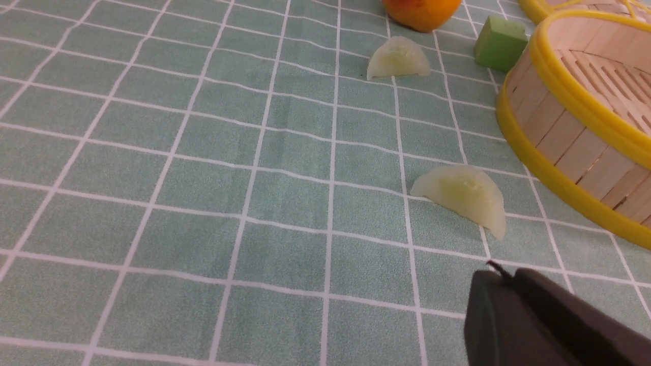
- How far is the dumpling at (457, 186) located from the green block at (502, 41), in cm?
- 18.9 cm
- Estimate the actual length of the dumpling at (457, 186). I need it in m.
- 0.055 m
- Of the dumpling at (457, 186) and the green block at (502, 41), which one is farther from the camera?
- the green block
